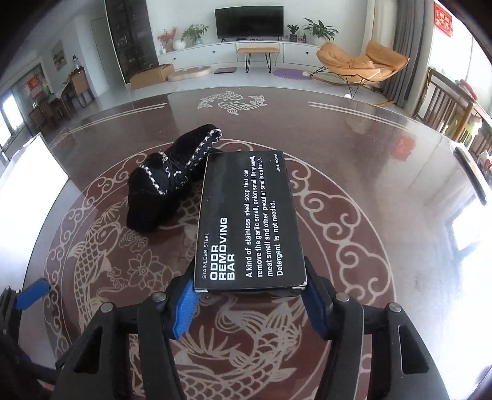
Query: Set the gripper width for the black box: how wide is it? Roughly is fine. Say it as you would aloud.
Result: Six centimetres.
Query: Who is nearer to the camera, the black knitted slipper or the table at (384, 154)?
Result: The black knitted slipper.
